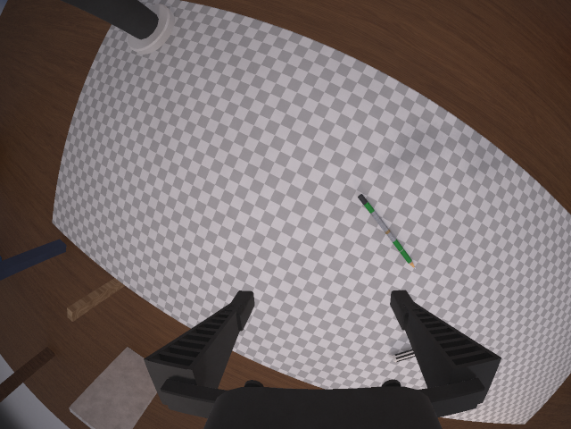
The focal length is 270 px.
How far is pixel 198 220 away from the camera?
394mm

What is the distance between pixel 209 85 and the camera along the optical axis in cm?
35.6

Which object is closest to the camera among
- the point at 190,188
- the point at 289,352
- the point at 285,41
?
the point at 285,41

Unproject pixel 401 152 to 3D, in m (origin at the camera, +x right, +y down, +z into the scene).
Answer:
(0.154, -0.084, 0.333)

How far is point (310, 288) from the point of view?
0.39 meters

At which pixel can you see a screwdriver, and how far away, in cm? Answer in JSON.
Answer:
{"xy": [403, 356], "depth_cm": 37.4}

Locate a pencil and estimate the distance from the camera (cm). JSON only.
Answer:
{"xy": [385, 229], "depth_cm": 34.8}

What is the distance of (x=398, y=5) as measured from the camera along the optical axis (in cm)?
88.6

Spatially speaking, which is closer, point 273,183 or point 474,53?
point 273,183

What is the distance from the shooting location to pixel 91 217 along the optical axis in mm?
432

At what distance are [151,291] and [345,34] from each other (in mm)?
1144

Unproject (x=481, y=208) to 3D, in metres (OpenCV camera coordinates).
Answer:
(0.287, -0.009, 0.326)

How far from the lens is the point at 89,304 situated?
103.6cm

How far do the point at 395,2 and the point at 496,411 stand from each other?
1532mm

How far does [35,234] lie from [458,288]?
246.7cm

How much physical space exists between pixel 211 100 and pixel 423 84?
0.97m

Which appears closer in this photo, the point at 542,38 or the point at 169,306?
the point at 169,306

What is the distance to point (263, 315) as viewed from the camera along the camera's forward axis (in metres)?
0.41

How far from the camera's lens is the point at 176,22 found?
1.129 feet
